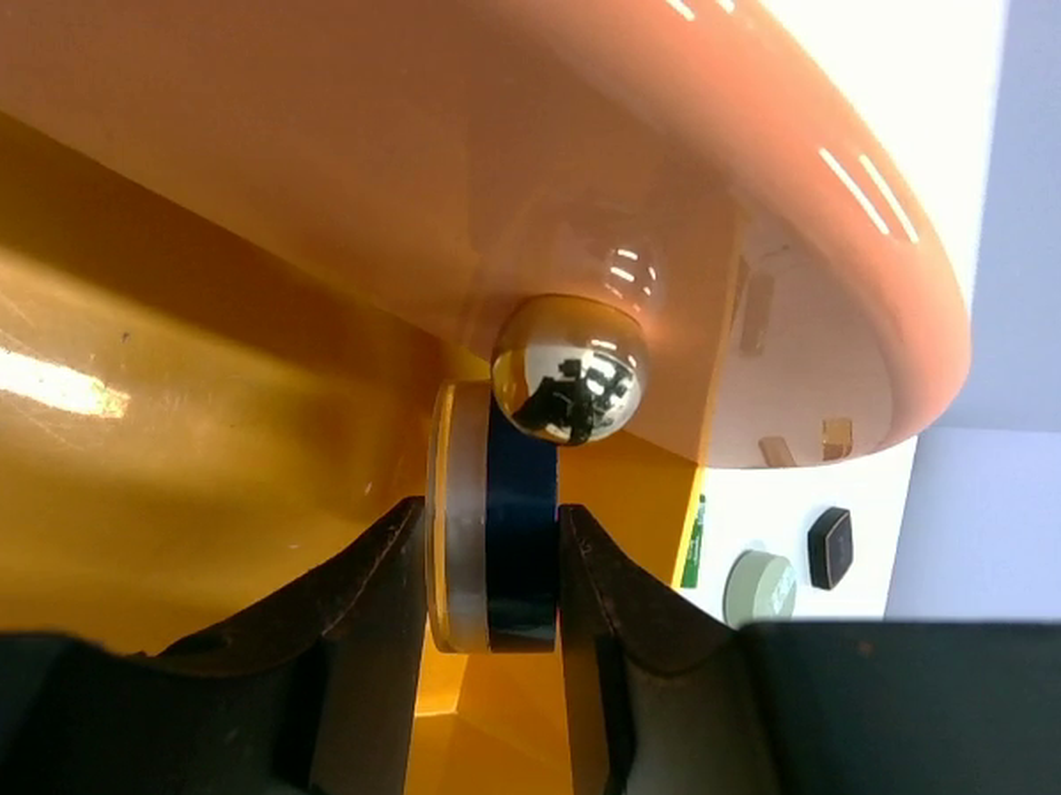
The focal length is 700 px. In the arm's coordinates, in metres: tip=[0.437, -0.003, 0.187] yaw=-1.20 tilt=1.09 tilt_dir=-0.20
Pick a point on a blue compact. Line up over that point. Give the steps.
Blue compact: pixel (519, 532)
Spot straight below the gripper: (333, 488)
Offset right in the image: about -0.007 m, ignoring height (the point only appears right of the landing spot because of the viewpoint)
Offset up in the image: about -0.001 m
Image right, in the arm's axes = (cos(yaw), sin(yaw)) = (cos(-1.20), sin(-1.20)) = (0.362, -0.932)
Image up, in the arm's axes = (-sin(yaw), cos(yaw)) = (0.932, 0.362)
Move = offset right * image right + offset up * image up = -0.007 * (0.362, -0.932) + (-0.001) * (0.932, 0.362) = (-0.003, 0.006) m
Target = tip + move = (0.437, -0.003) + (-0.003, 0.006) = (0.434, 0.003) m
Length of the move = sqrt((-0.003)^2 + 0.006^2) = 0.007 m
Lined up to begin with (within 0.02 m)? 0.007 < 0.02, so yes
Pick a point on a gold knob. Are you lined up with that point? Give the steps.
Gold knob: pixel (569, 369)
Spot straight below the gripper: (333, 488)
Offset right in the image: about -0.032 m, ignoring height (the point only appears right of the landing spot because of the viewpoint)
Offset up in the image: about 0.028 m
Image right, in the arm's axes = (cos(yaw), sin(yaw)) = (cos(-1.20), sin(-1.20)) = (0.362, -0.932)
Image up, in the arm's axes = (-sin(yaw), cos(yaw)) = (0.932, 0.362)
Move = offset right * image right + offset up * image up = -0.032 * (0.362, -0.932) + 0.028 * (0.932, 0.362) = (0.015, 0.040) m
Target = tip + move = (0.437, -0.003) + (0.015, 0.040) = (0.452, 0.037) m
Length of the move = sqrt(0.015^2 + 0.040^2) = 0.043 m
Lined up (within 0.02 m)? 0.043 >= 0.02, so no
